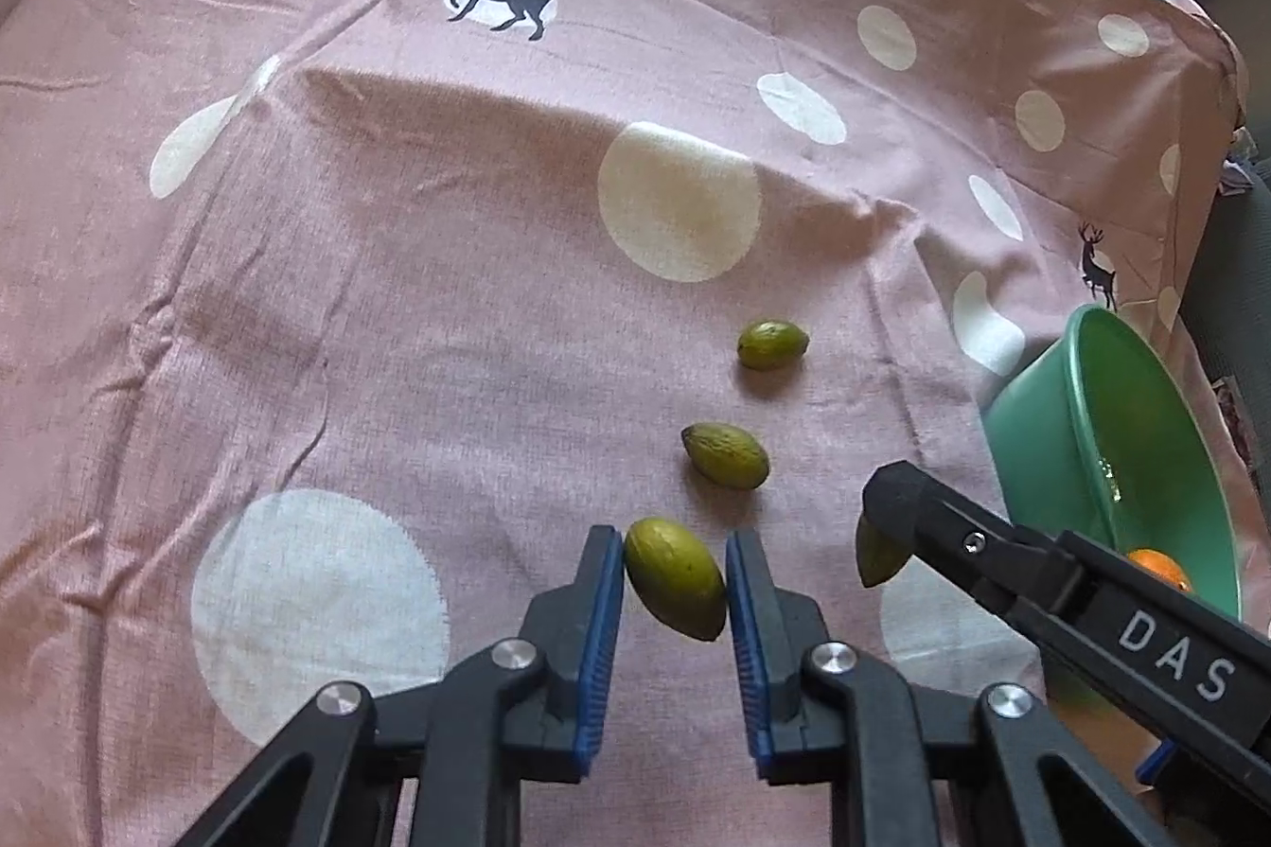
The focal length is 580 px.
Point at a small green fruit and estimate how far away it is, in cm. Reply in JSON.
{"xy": [724, 453], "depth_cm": 17.3}
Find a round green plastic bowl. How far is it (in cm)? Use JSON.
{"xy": [1066, 467], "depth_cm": 17.1}
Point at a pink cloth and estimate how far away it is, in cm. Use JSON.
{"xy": [319, 295], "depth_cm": 14.5}
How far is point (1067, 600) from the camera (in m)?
0.071
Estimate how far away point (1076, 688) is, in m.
0.171
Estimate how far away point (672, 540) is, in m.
0.122
